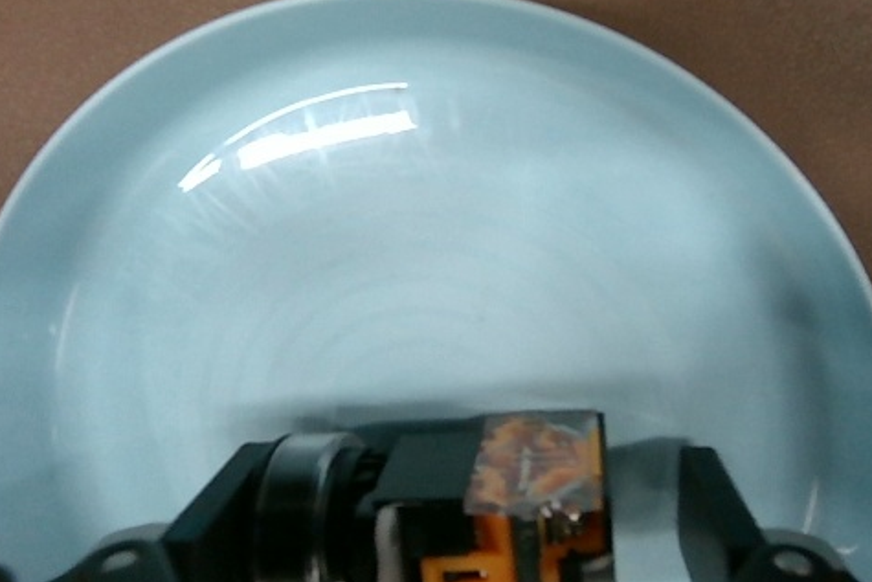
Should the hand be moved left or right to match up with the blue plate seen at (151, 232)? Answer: left
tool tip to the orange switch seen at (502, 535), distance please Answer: 4.7 cm
